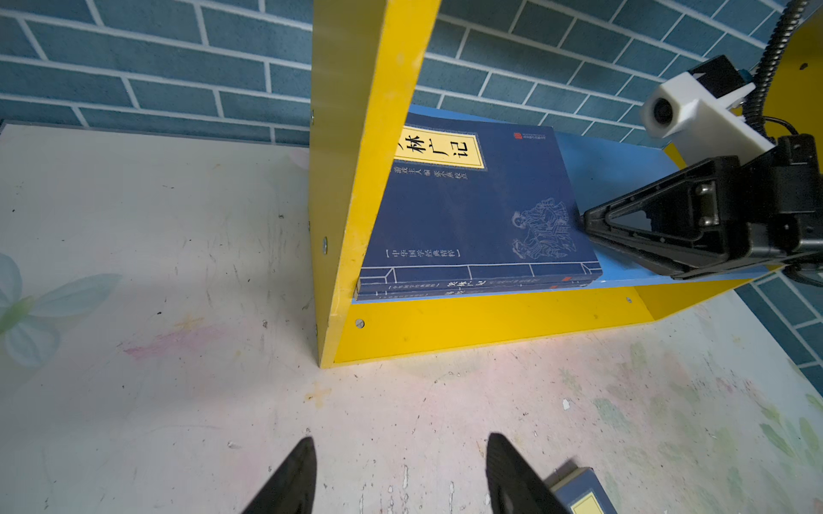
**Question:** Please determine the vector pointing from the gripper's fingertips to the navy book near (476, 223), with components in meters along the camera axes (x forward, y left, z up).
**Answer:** [0.099, -0.051, 0.086]

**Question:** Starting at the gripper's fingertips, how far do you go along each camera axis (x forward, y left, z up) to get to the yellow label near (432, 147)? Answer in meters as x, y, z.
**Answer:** [0.116, -0.024, 0.142]

